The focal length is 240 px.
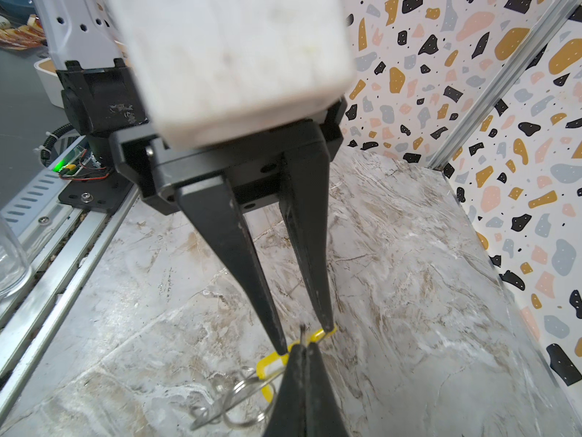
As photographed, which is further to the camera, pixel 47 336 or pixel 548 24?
pixel 548 24

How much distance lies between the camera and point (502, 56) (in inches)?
21.93

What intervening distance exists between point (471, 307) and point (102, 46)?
0.663 m

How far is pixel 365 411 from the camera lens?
295 mm

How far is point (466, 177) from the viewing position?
660 millimetres

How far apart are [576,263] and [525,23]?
491 mm

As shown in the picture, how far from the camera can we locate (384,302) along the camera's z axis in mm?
395

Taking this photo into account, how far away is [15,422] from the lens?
0.229 metres

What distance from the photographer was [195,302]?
1.065 feet

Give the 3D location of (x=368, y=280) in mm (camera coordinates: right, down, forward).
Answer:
(133, 99, 411)

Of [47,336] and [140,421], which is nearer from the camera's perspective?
[140,421]

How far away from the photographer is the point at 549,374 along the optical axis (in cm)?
39.8

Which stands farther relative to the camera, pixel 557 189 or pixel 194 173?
pixel 557 189

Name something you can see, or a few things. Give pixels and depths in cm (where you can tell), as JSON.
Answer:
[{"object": "yellow tag", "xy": [268, 365]}, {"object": "silvery key", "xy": [221, 406], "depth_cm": 26.6}]

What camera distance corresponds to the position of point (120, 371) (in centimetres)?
26.6

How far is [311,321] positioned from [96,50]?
0.409 metres

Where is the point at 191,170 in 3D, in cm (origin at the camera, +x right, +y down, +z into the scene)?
(-3.8, -1.7, 9.6)
